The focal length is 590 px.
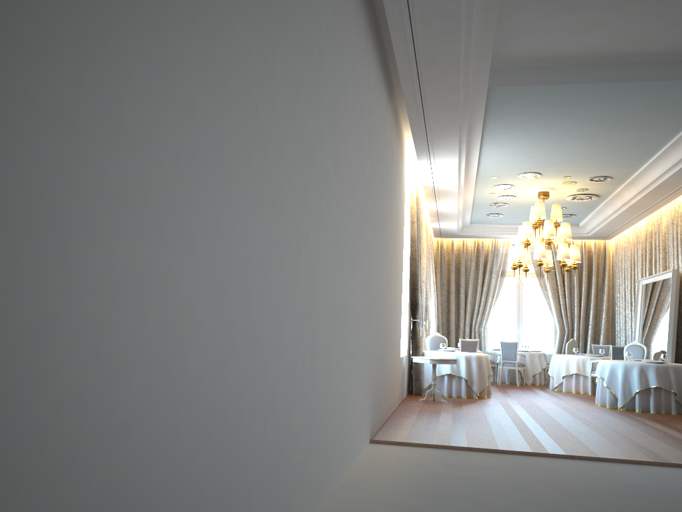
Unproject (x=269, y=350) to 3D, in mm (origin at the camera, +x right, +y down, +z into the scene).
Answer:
(-351, 460, 2896)

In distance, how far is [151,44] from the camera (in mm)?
1742

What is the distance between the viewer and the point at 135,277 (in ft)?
5.49

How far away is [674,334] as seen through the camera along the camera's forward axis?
11278 millimetres

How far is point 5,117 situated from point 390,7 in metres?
4.70

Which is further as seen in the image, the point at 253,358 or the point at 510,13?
the point at 510,13

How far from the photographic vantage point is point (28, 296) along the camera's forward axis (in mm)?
1258

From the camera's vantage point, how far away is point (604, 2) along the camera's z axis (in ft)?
19.6

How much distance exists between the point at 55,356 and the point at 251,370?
1.35 metres

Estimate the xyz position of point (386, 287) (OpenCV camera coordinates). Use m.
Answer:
(0.58, 0.41, 7.67)

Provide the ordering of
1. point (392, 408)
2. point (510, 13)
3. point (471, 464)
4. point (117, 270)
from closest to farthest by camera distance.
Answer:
point (117, 270)
point (471, 464)
point (510, 13)
point (392, 408)

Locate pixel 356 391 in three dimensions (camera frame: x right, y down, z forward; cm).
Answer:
(14, 125, 548)

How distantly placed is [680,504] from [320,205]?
3541mm

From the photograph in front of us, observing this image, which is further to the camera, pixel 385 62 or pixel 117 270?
pixel 385 62

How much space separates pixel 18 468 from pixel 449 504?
11.7 feet

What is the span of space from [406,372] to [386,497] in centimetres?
699

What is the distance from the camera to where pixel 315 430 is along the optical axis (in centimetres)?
391

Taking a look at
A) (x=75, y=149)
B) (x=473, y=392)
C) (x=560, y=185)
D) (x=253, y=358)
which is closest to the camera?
(x=75, y=149)

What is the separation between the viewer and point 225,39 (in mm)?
2285

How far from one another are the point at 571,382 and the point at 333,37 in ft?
38.1

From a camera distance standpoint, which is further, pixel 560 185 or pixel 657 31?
pixel 560 185

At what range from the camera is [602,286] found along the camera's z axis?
16913 millimetres

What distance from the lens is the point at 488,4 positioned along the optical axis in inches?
219
